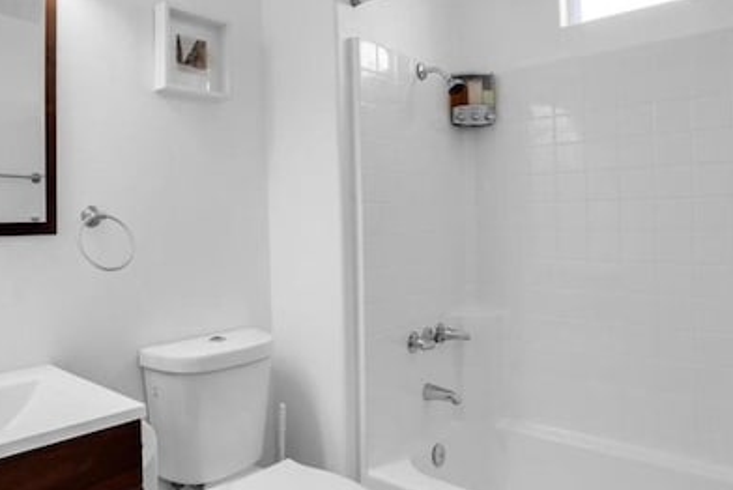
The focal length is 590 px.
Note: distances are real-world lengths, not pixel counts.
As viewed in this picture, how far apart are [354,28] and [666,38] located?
1170 mm

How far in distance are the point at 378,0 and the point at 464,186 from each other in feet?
2.98

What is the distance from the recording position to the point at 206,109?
2.01m

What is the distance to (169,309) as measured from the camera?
1.89 m

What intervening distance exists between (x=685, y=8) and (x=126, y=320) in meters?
2.26

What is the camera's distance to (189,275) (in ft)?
6.43

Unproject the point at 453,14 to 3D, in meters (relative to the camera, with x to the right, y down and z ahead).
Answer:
(0.39, -1.07, 2.78)

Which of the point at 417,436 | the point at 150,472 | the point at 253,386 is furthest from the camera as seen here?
the point at 417,436

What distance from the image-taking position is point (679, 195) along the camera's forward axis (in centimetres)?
235

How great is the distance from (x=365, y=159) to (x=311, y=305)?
0.56 m

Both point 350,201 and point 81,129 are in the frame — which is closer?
point 81,129

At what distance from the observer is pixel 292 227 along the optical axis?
2190 mm

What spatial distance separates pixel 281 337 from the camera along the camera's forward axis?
2.25 metres

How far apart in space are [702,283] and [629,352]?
0.36 m

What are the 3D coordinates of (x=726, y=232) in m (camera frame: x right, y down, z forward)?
(1.25, -0.05, 2.28)

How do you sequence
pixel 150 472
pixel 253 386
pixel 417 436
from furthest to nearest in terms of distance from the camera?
pixel 417 436 → pixel 253 386 → pixel 150 472

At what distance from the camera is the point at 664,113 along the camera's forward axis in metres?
2.36

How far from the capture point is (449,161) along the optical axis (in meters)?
2.63

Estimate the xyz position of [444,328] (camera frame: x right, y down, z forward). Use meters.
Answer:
(0.30, 0.33, 2.50)

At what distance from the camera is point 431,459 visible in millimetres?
2388

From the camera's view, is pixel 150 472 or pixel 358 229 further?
pixel 358 229

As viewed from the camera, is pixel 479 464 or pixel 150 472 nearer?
pixel 150 472

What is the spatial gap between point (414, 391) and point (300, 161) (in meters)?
0.98
